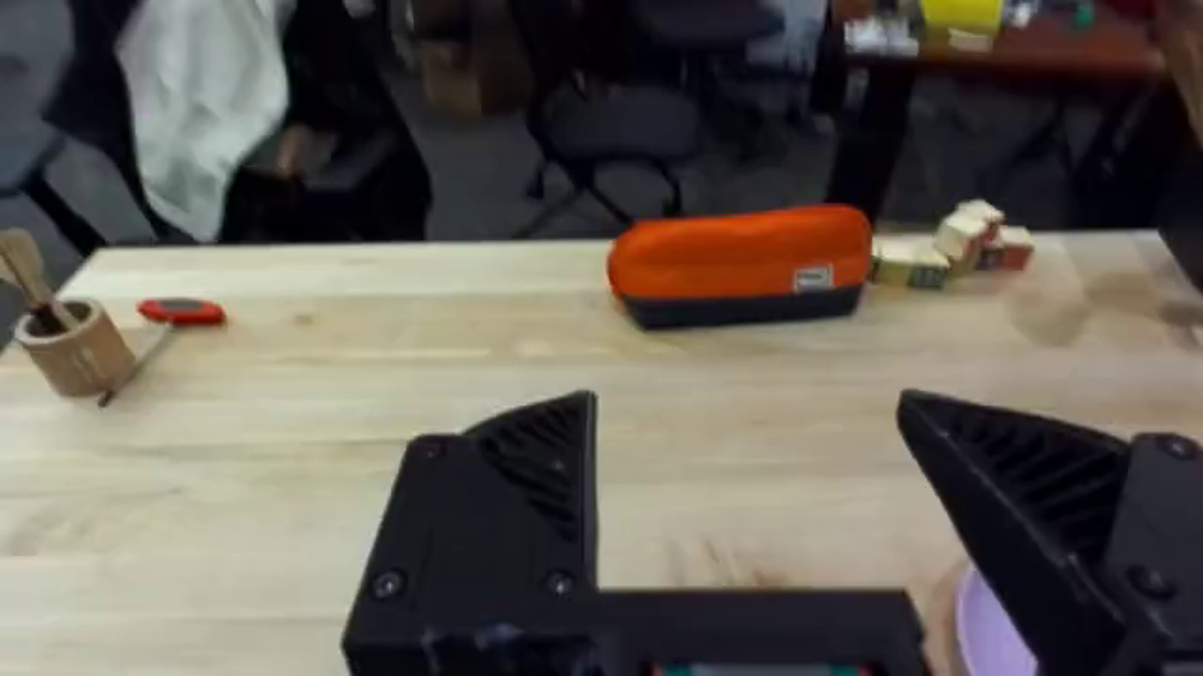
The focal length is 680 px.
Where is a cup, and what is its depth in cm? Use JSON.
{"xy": [78, 348], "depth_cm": 49.2}
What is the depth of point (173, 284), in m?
0.61
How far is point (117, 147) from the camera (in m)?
1.08
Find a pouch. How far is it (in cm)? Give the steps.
Location: (741, 263)
Opposite edges: (608, 276), (870, 257)
Size in pixels = sqrt((870 - 608)**2 + (276 - 257)**2) = 263 px
Physical size ~ 22.6 cm
Depth = focal length * physical size / size in pixels = 680 * 22.6 / 263 = 58.4 cm
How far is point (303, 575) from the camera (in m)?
0.42
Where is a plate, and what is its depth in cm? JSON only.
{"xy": [978, 629], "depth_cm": 38.4}
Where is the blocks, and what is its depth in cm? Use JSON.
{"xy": [959, 245], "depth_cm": 60.2}
